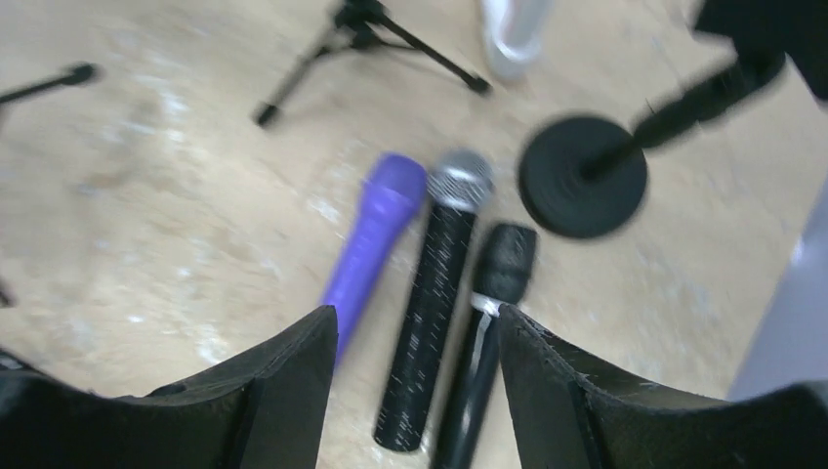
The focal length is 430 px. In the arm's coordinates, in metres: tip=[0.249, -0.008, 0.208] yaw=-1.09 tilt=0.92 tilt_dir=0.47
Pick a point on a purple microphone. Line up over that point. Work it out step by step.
Purple microphone: at (394, 183)
Going straight down, the gripper lands at: (414, 300)
Gap right in the image ≈ -0.015 m
Gap up in the image ≈ 0.086 m
Image right, in the arm's axes = (cos(yaw), sin(yaw)) = (cos(-1.09), sin(-1.09)) = (0.462, -0.887)
Image up, in the arm's axes = (-sin(yaw), cos(yaw)) = (0.887, 0.462)
Move = gap right * image right + gap up * image up = -0.015 * (0.462, -0.887) + 0.086 * (0.887, 0.462) = (0.069, 0.053) m
Target = tip + move = (0.249, -0.008) + (0.069, 0.053) = (0.318, 0.045) m
Length of the move = sqrt(0.069^2 + 0.053^2) = 0.087 m
Lined up before moving (within 0.02 m)? 0.087 >= 0.02, so no
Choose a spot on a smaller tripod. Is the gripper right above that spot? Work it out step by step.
Smaller tripod: at (351, 21)
Going straight down, the gripper lands at: (414, 300)
Gap right in the image ≈ -0.047 m
Gap up in the image ≈ 0.203 m
Image right, in the arm's axes = (cos(yaw), sin(yaw)) = (cos(-1.09), sin(-1.09)) = (0.462, -0.887)
Image up, in the arm's axes = (-sin(yaw), cos(yaw)) = (0.887, 0.462)
Move = gap right * image right + gap up * image up = -0.047 * (0.462, -0.887) + 0.203 * (0.887, 0.462) = (0.158, 0.135) m
Target = tip + move = (0.249, -0.008) + (0.158, 0.135) = (0.407, 0.127) m
Length of the move = sqrt(0.158^2 + 0.135^2) = 0.208 m
Lined up (within 0.02 m)? 0.208 >= 0.02, so no
